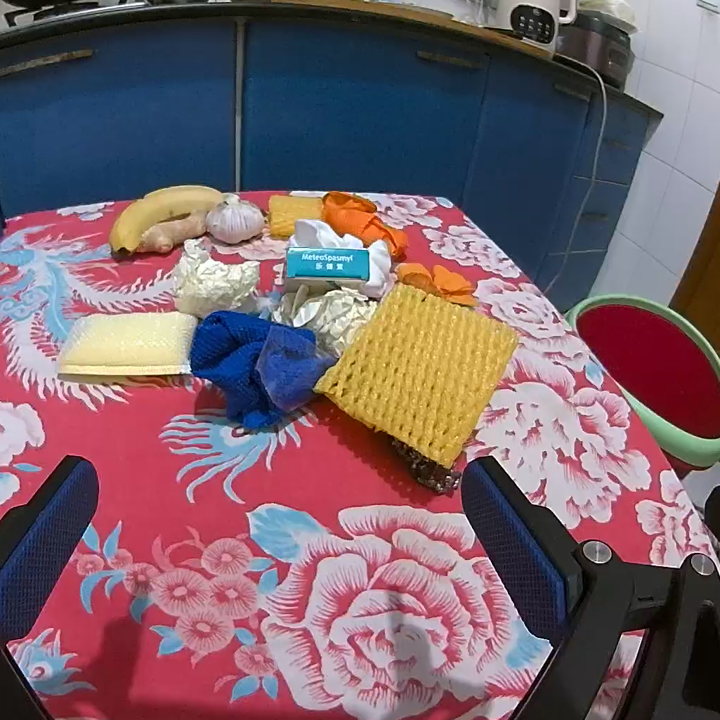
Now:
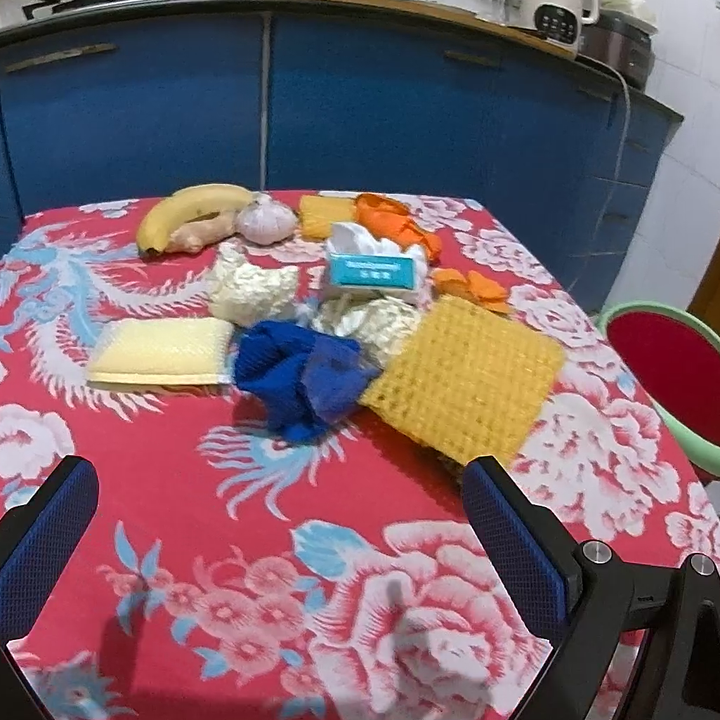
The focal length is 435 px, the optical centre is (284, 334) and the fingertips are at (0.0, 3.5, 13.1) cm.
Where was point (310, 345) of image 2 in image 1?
[264, 334]
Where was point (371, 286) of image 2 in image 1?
[326, 278]
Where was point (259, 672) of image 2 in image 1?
[213, 650]
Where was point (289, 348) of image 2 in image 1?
[243, 337]
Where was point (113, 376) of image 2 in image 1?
[82, 369]
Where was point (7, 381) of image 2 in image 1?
out of view
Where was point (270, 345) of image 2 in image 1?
[225, 334]
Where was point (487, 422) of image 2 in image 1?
[437, 406]
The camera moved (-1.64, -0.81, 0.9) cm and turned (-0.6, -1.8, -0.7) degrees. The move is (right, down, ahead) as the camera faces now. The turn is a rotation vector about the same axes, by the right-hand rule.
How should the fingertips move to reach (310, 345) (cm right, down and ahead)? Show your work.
In image 1: (264, 334)
Lens distortion: small
With the camera's turn undone = (264, 334) rotated by (0.6, 1.8, 0.7) degrees = (278, 329)
Disparity in x = 278 - 310 = -32 px
Pixels from centre = 278 - 284 = -6 px
Depth = (focal length · move right - pixels from centre · move ahead) / disparity = (435 · (-1.64) - (-6) · 0.9) / (-32) = (-713.4 - (-5.4)) / (-32) = -708 / (-32) = 22.1 cm
Right of the camera = (x - centre x) · depth / focal length = (310 - 284) · 22.1 / 435 = 1.3 cm
Down from the camera = (y - centre y) · depth / focal length = (345 - 334) · 22.1 / 435 = 0.6 cm
Offset = (right, down, depth) - fingertips = (1.3, 0.6, 22.1) - (0.0, 3.5, 13.1) = (1.3, -2.9, 9.0) cm
Is that point where the fingertips would close? no
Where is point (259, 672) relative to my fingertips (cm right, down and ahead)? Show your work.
In image 1: (213, 650)
Lens distortion: too large to triangulate
Depth by eye ≈ 13.8 cm
Right of the camera ≈ -1.0 cm
Down from the camera ≈ 13.8 cm
Offset = (right, down, depth) - fingertips = (-1.0, 13.8, 13.8) - (0.0, 3.5, 13.1) = (-1.0, 10.3, 0.7) cm
Is that point where the fingertips would close? no
